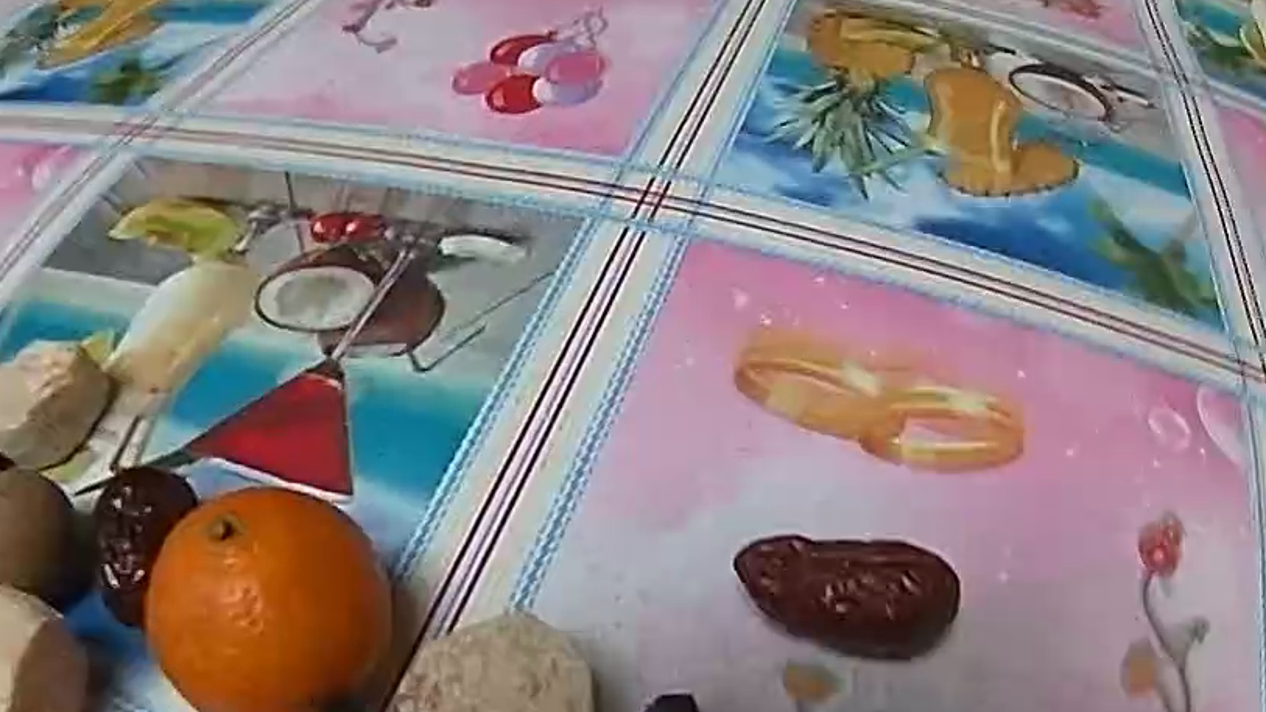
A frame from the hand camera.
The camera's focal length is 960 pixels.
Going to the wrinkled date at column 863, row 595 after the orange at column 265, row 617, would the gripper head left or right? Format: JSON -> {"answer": "right"}
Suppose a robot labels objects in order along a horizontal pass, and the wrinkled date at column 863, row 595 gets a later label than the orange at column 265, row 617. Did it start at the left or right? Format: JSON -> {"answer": "left"}
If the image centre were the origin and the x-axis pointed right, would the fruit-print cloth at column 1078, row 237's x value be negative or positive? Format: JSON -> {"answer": "positive"}
